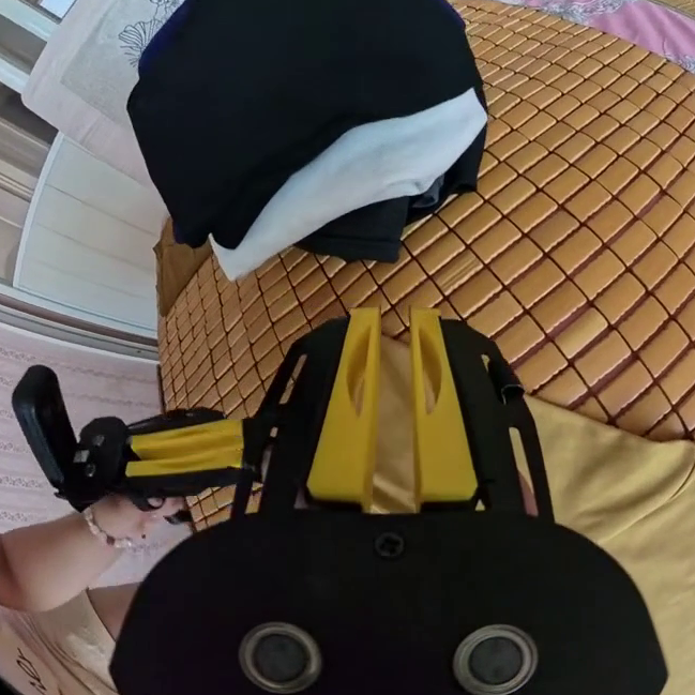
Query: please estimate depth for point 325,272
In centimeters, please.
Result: 30.0 cm
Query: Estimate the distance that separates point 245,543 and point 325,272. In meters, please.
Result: 0.275 m
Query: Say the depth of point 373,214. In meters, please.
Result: 0.224 m
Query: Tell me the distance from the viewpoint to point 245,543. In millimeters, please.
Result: 50 mm
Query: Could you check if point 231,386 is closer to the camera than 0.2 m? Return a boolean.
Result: false
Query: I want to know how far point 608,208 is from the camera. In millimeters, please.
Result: 154 mm
